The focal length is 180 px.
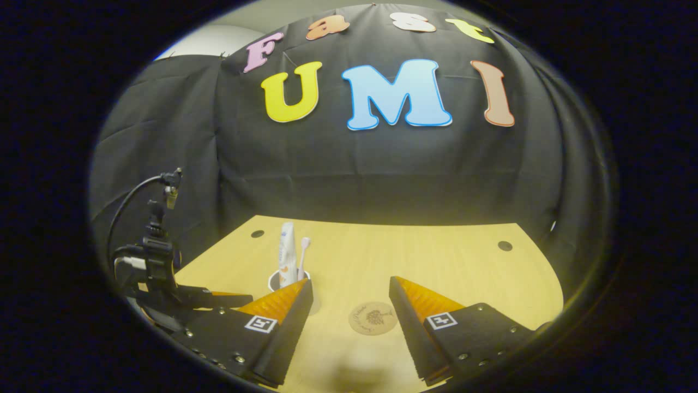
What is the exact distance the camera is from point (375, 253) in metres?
0.487

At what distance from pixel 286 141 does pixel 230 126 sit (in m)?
0.457

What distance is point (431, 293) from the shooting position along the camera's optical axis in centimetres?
10.4

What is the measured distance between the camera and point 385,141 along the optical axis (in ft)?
1.983

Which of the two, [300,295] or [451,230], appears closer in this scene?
[300,295]

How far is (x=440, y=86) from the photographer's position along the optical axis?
1.467 ft

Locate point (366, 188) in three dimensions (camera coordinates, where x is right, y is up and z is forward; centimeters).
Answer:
(6.8, 6.0, 69.8)

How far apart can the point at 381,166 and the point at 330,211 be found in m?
0.329

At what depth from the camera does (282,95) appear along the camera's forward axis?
65.6cm

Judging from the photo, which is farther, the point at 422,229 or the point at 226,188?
the point at 226,188

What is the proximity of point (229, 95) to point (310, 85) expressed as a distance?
619mm

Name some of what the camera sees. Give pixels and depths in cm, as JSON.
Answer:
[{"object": "coaster", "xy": [373, 318], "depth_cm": 27.1}, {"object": "cup", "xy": [275, 281], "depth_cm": 27.9}]

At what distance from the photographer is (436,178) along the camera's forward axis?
58.9cm

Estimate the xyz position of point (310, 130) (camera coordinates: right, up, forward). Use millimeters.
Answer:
(-171, 343, 686)

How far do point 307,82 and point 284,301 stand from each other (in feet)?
2.848

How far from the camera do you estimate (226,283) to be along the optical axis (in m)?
0.346

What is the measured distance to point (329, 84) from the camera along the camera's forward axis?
58.6 cm

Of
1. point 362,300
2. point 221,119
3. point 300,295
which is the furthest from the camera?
point 221,119
